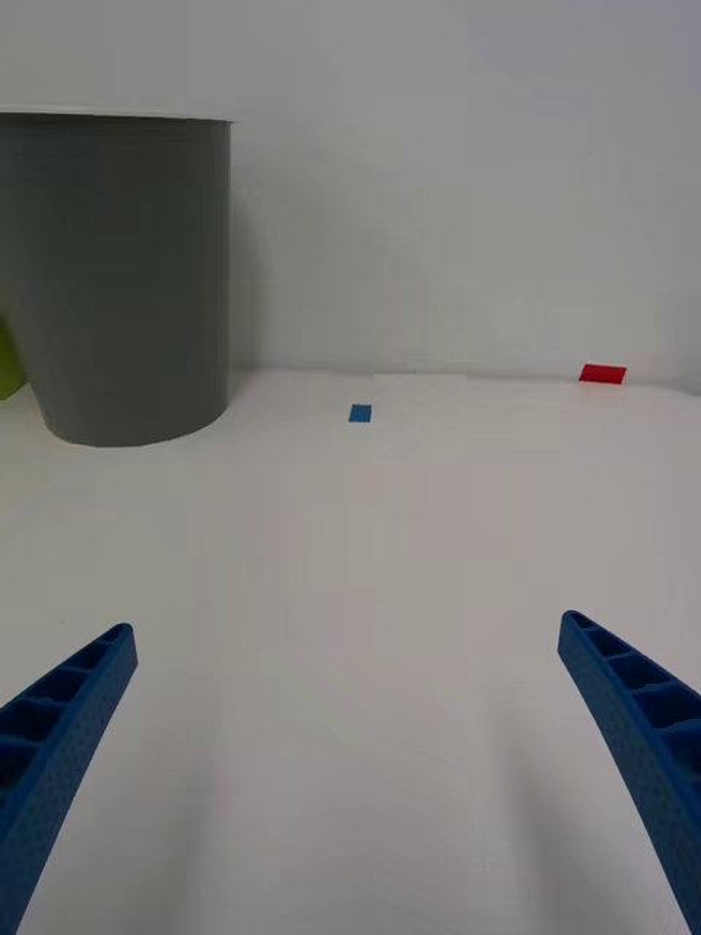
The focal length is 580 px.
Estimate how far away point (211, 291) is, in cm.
44.0
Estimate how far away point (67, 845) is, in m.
0.195
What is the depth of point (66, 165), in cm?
33.5
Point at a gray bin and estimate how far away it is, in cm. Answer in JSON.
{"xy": [126, 278], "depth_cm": 38.5}
